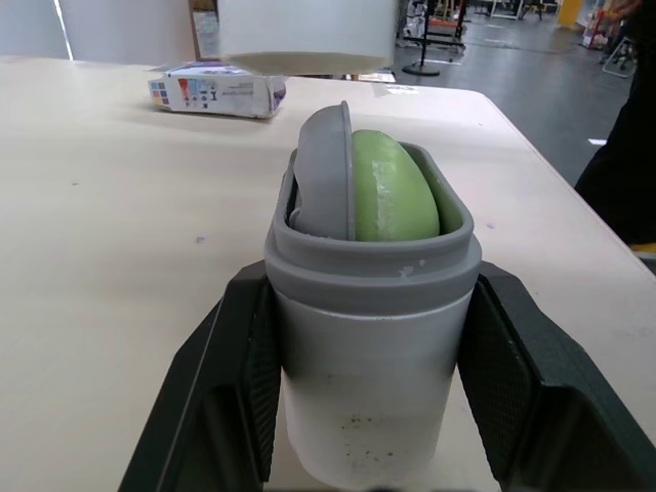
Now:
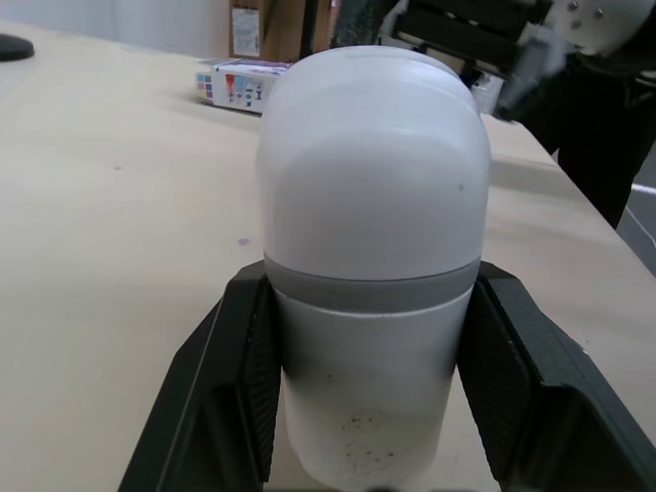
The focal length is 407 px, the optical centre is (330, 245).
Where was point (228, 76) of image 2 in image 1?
[180, 80]
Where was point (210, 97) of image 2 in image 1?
[167, 104]
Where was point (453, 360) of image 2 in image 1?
on the gripper
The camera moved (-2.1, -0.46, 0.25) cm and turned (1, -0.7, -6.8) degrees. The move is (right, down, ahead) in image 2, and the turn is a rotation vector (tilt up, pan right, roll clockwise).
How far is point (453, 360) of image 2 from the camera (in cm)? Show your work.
Same point in image 1: it moves with the camera, so can't triangulate
Depth by eye ≈ 8.1 cm
